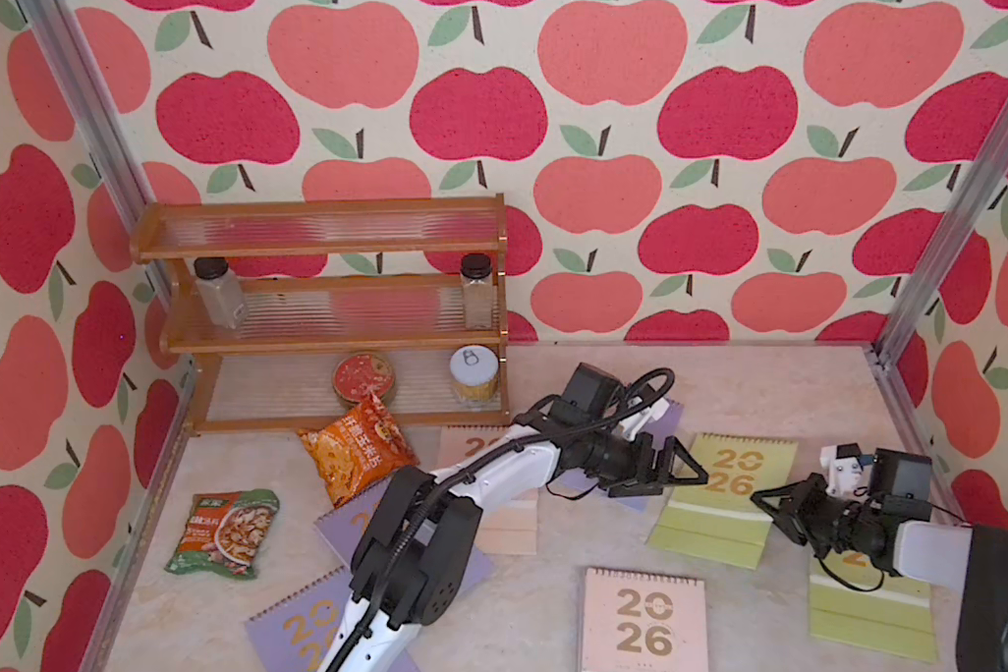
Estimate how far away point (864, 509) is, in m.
0.851
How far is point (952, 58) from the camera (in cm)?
90.9
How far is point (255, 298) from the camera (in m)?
1.173
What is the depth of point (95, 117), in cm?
92.6
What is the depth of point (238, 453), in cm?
110.0
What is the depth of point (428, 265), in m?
1.156
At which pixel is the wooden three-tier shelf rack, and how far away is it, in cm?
(285, 313), 116.9 cm
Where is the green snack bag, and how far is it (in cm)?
(228, 532), 98.0 cm
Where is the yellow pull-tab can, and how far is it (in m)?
(473, 367), 1.117 m
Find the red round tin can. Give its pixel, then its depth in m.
(359, 373), 1.135 m
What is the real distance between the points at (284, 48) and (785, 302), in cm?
84.9
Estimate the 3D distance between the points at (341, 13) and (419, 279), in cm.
39.3
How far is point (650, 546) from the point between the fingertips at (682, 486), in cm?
9.4
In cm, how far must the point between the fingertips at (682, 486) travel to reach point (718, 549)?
9.7
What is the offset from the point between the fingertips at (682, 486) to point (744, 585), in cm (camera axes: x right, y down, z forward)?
7.6, 12.8, -2.3
